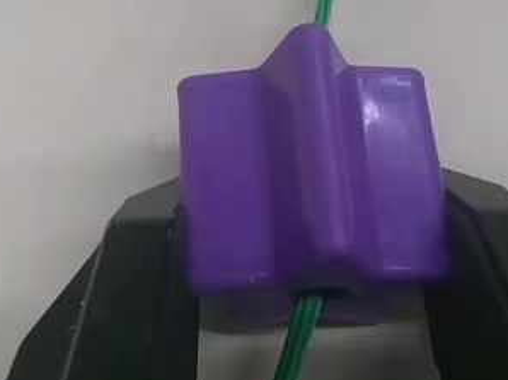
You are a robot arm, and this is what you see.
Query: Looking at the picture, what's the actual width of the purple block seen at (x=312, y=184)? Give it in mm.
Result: 31
